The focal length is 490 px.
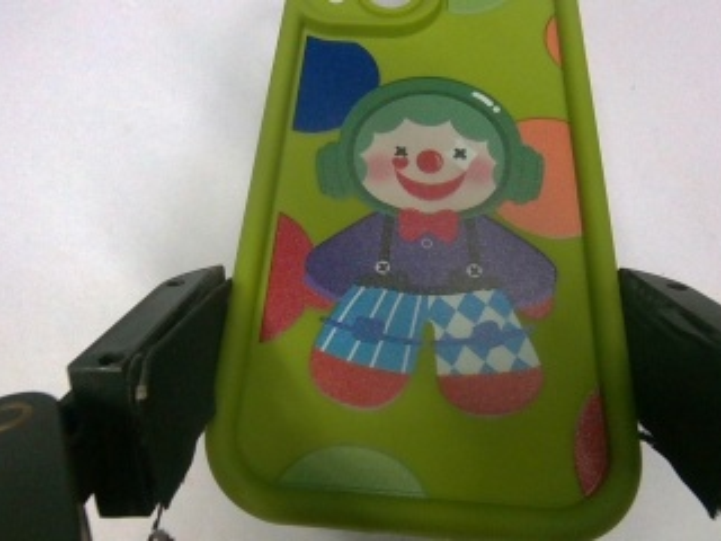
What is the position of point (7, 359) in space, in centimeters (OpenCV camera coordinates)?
(-10.0, 2.5, 13.9)

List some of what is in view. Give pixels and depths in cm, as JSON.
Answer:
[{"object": "clown", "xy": [426, 240], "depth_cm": 8.8}]

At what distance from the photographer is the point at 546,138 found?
9.4cm

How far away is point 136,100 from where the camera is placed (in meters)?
0.159

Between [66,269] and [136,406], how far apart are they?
10.6 centimetres

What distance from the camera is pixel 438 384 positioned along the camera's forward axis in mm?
79

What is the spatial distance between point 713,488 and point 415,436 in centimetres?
4.1

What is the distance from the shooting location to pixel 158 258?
14.8 centimetres

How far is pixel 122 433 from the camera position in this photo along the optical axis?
0.061 metres

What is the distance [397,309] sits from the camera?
0.083 m

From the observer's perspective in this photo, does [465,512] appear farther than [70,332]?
No

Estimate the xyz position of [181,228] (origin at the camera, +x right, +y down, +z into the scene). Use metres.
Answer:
(-0.055, -0.013, 0.150)

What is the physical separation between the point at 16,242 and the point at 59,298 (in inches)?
0.88

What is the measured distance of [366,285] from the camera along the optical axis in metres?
0.085

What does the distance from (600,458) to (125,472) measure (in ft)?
0.220

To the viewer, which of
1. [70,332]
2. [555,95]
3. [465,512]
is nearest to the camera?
[465,512]

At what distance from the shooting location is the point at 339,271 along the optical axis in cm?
8.7

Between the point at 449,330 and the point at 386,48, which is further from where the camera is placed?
the point at 386,48
